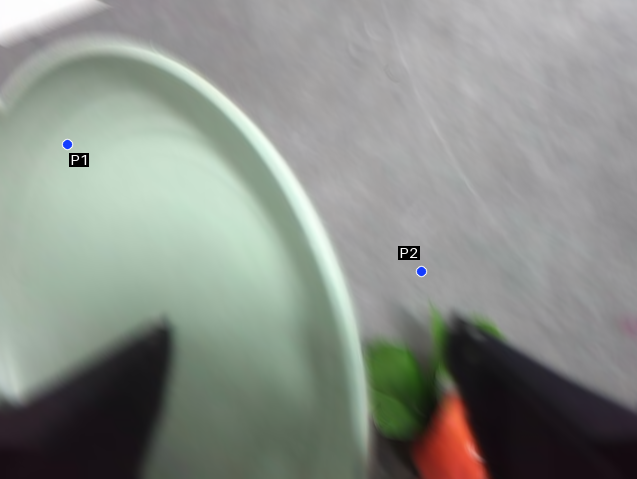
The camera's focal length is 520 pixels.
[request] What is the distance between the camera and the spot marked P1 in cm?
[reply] ~19.0 cm
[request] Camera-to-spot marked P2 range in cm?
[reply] ~31.3 cm
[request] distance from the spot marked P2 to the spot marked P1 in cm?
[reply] ~20.3 cm
